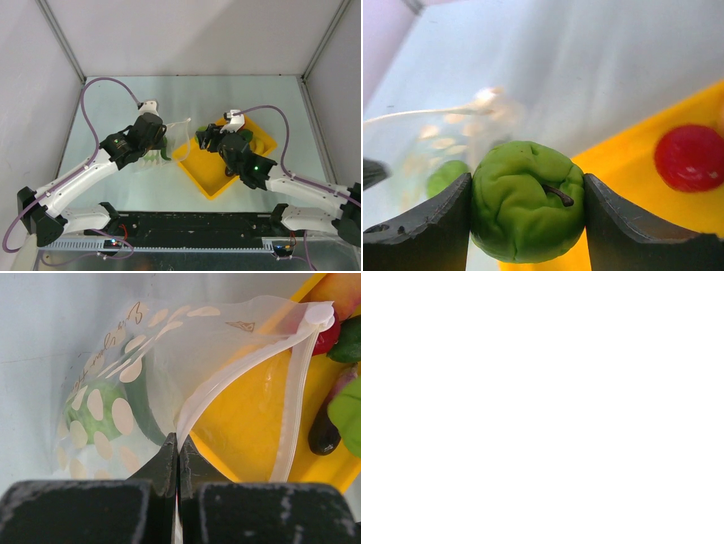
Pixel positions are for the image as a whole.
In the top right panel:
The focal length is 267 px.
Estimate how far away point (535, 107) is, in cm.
44.8
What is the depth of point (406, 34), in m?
0.774
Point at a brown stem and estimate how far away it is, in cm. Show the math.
Position in the image: (566, 200)
Edge pixels: (543, 184), (572, 205)
Apparent size = sqrt((572 - 543)^2 + (205 - 184)^2) = 36 px
True size ≈ 1.6 cm
Depth = focal length * true size / apparent size = 267 * 1.6 / 36 = 11.9 cm
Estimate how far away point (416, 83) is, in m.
0.615
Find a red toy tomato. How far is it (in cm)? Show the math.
Position in the image: (694, 158)
Edge pixels: (693, 124), (693, 192)
Apparent size = 192 - 124 = 68 px
True size ≈ 6.9 cm
Depth = focal length * true size / apparent size = 267 * 6.9 / 68 = 27.1 cm
